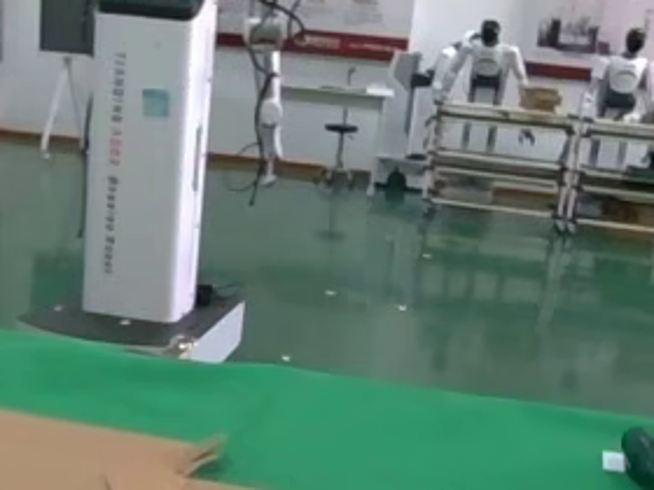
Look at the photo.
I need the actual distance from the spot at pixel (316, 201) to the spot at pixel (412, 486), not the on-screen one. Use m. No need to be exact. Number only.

5.52

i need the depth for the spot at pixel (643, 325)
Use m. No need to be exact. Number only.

4.14

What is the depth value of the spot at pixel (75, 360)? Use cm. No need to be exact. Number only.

80

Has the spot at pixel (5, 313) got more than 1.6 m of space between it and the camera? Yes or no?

yes

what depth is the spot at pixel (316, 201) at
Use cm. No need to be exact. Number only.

612

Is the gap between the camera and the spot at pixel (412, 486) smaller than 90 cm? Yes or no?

yes

